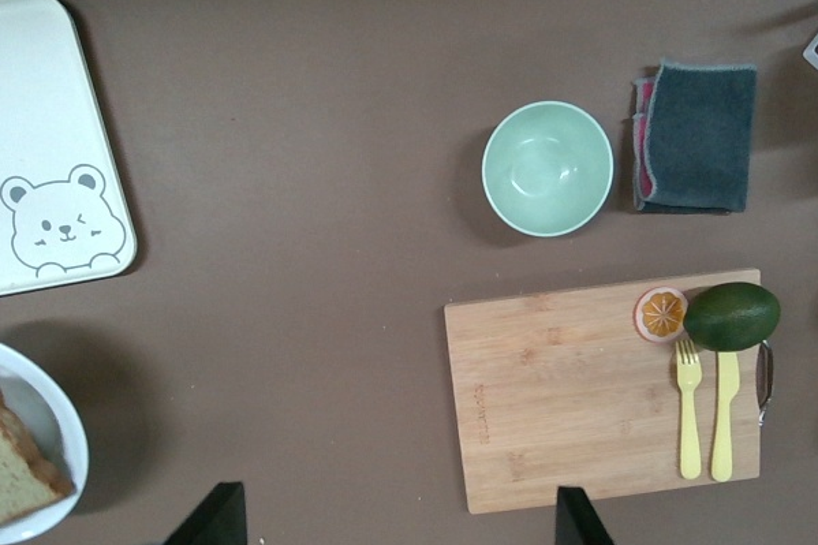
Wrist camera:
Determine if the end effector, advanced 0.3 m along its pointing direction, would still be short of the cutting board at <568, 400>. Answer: yes
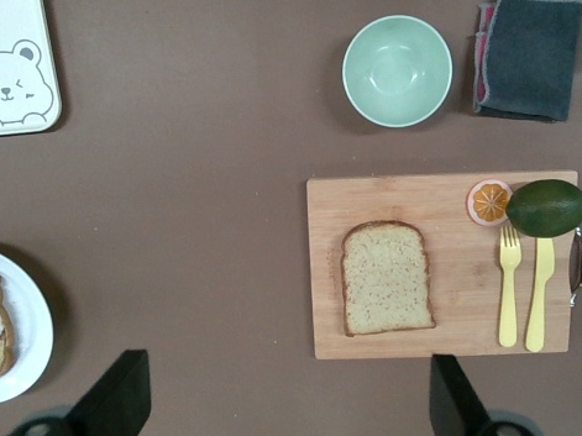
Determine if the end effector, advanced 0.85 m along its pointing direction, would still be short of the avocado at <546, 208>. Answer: no
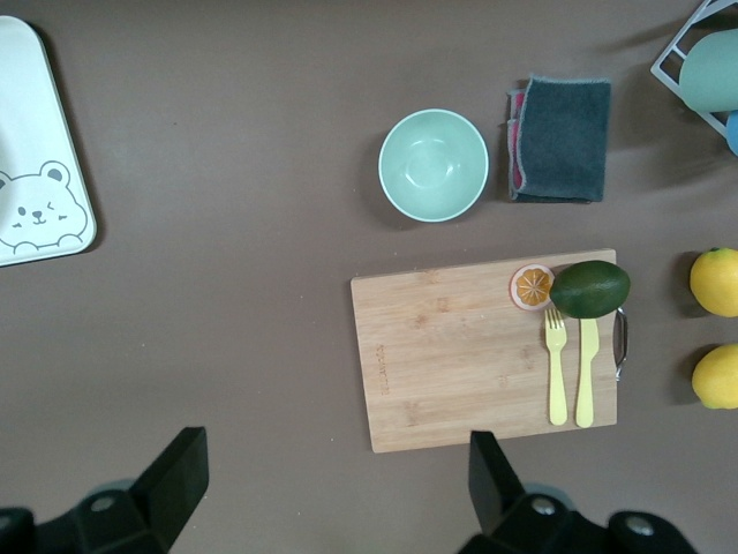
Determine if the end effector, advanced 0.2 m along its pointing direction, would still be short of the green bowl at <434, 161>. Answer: yes
